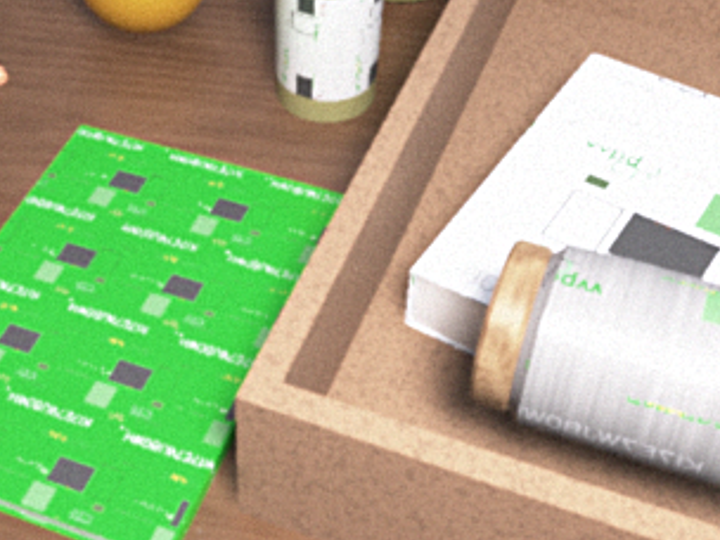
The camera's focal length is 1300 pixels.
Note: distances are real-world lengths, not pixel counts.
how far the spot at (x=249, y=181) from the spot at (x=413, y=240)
Approx. 87 mm
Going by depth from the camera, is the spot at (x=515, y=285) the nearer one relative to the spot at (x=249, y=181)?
Yes
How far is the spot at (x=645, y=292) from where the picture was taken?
Approx. 477 mm
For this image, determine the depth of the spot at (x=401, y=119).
Approx. 586 mm
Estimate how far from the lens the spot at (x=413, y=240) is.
Approx. 635 mm
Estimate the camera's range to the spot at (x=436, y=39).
Approx. 628 mm
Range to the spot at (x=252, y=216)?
Approx. 630 mm
